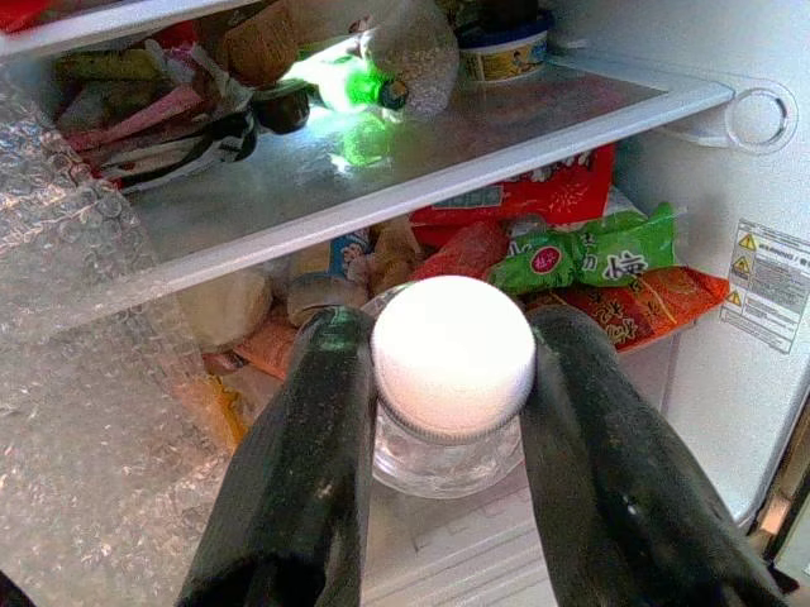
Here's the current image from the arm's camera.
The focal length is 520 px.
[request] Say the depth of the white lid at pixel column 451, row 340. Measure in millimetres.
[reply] 83 millimetres
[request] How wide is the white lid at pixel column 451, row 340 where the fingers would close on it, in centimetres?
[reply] 2.6 centimetres
